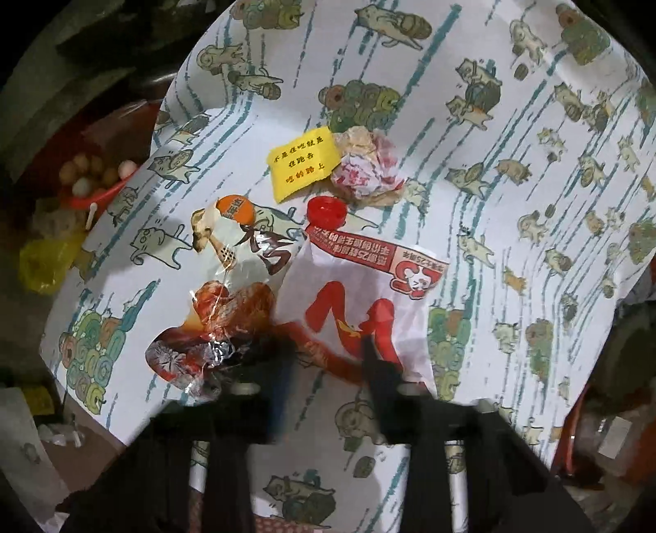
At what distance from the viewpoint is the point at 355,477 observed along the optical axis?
12.4 cm

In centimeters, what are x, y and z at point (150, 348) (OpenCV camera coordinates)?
(-11.0, 4.5, 12.3)

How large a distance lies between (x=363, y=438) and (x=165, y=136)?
340 mm

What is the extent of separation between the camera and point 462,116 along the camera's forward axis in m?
0.151

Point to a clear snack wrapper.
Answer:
(217,324)

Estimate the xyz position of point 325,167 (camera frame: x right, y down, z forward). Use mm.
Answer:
(-2, -78, 170)

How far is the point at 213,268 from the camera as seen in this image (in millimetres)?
154

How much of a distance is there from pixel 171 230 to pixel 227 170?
0.069 m

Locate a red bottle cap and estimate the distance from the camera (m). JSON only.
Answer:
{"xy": [327, 212], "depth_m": 0.183}

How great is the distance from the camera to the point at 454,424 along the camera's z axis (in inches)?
2.40

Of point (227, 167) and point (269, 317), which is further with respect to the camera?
point (227, 167)

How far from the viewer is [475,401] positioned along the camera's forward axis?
16.1 cm

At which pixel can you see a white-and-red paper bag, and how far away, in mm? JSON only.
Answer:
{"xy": [361, 304], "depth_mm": 165}

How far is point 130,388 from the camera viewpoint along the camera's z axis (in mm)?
112

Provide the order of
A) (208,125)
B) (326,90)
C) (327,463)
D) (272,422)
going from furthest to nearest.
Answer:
(208,125)
(326,90)
(327,463)
(272,422)

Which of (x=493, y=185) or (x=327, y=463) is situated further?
(x=493, y=185)

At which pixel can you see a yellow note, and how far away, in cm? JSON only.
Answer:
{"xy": [301, 168], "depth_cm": 17.7}

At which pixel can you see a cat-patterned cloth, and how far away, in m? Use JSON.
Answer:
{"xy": [513, 230], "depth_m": 0.218}

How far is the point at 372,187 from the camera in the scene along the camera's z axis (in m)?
0.165

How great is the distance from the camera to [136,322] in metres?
0.128

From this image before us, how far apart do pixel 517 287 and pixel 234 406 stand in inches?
10.96

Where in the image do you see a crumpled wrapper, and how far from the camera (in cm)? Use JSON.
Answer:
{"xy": [367, 168], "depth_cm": 16.1}

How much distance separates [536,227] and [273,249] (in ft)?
0.904
